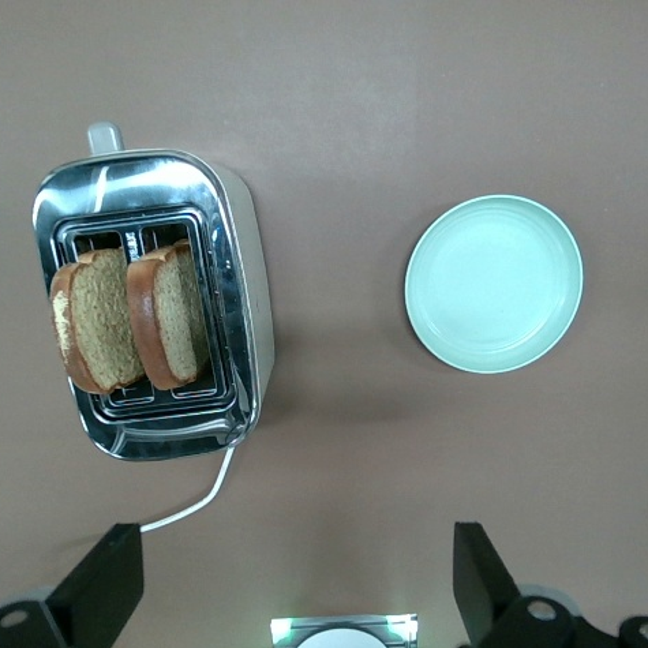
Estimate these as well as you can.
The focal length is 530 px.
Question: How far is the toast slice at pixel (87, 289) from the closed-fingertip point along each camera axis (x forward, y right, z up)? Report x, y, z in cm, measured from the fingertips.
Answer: (22.2, -17.0, 9.4)

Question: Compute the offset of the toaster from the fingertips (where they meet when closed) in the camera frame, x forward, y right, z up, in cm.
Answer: (22.9, -13.7, 16.1)

